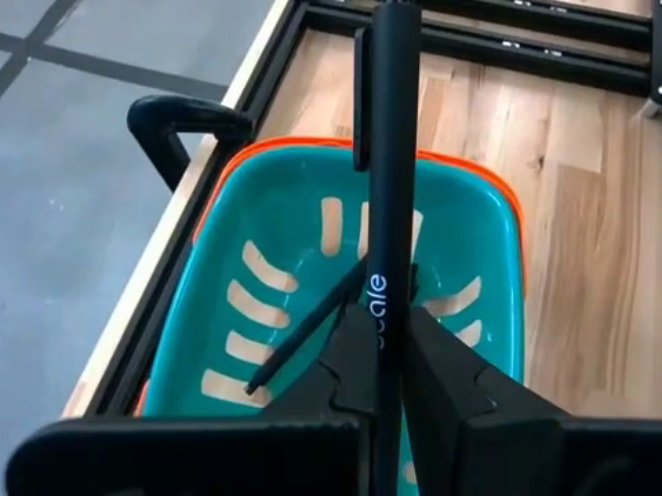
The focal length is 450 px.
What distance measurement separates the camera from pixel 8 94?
1.616 meters

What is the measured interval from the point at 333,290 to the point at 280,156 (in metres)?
0.101

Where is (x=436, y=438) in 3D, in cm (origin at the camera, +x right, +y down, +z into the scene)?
(1.6, 2.9, 6.7)

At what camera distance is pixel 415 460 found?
0.082 metres

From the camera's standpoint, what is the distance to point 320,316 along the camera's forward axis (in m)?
0.301

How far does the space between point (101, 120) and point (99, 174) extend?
0.222 meters

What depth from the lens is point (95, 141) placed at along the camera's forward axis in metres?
1.500

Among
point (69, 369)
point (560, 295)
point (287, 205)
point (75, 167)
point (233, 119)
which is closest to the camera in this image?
point (287, 205)

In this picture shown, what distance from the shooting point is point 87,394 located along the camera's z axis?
0.950 ft

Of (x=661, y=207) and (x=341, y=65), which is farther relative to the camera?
(x=341, y=65)

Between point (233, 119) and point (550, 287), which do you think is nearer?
point (550, 287)

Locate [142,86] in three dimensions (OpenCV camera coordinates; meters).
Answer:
(-0.655, -0.565, 1.591)

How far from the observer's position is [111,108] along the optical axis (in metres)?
1.557

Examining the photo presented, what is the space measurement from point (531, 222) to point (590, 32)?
0.655 ft

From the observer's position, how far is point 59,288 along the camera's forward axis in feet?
4.220

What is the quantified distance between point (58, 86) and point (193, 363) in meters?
1.763

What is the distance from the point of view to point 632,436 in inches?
1.30

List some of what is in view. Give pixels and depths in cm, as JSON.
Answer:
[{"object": "teal slotted plastic basket", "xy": [243, 248], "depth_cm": 27.0}, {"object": "thin black pen", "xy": [392, 181], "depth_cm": 9.0}]
